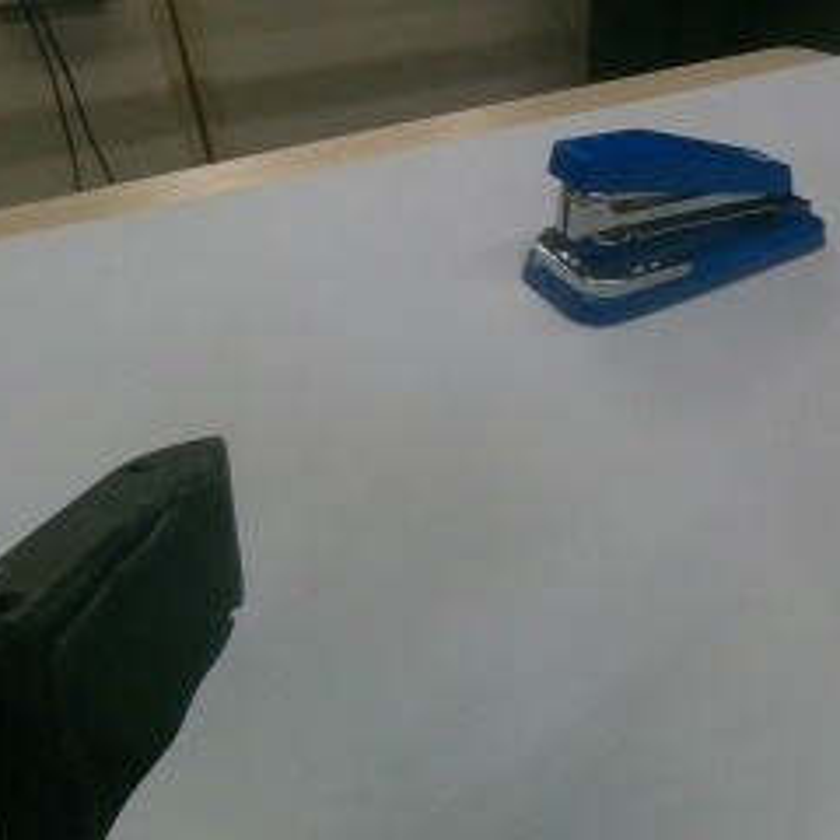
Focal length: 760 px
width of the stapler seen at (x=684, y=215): 67 millimetres
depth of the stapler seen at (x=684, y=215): 306 millimetres
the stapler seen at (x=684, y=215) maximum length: 112 millimetres
